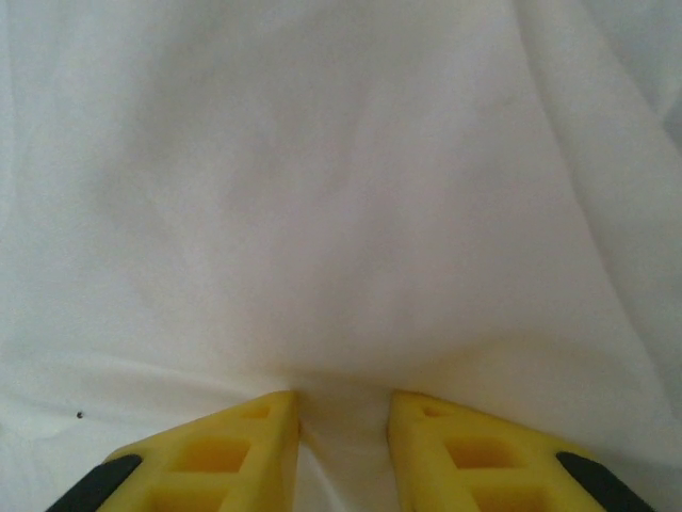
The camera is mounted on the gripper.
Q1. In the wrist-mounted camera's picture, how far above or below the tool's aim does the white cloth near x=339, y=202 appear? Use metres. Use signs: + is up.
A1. 0.043

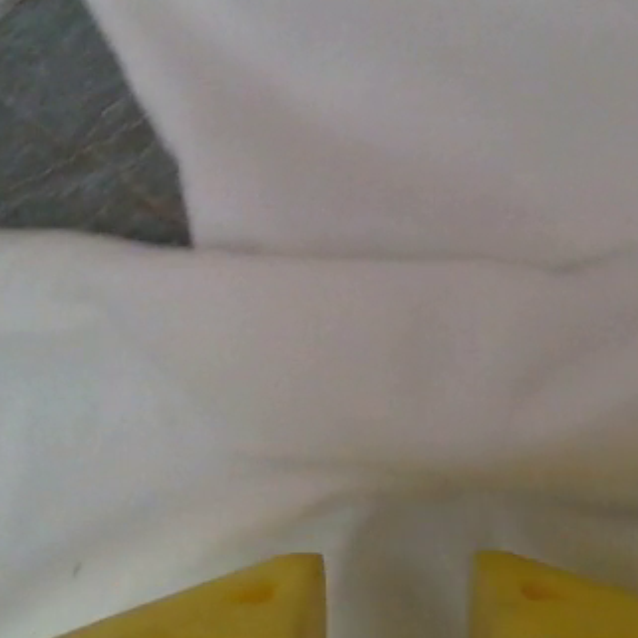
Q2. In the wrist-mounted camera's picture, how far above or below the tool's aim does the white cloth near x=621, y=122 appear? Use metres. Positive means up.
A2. 0.049

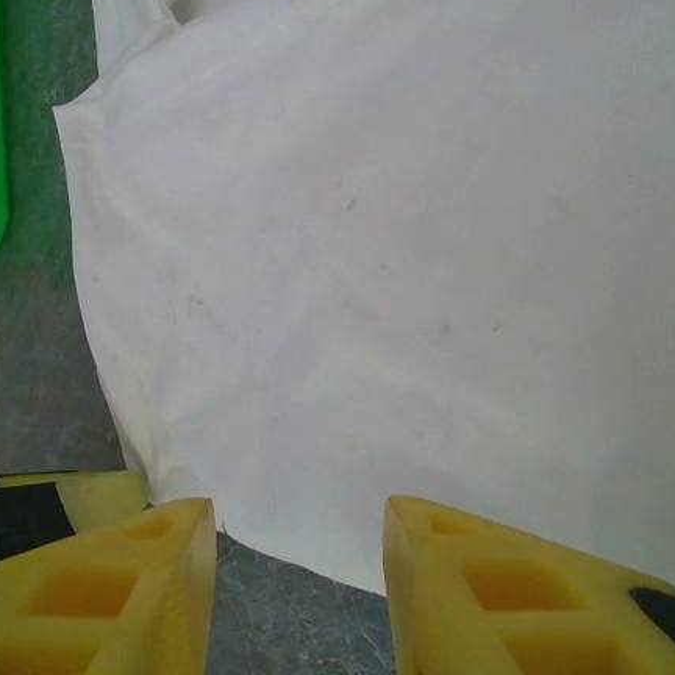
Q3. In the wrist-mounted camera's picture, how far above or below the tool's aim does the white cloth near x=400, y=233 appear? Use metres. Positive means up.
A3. 0.017

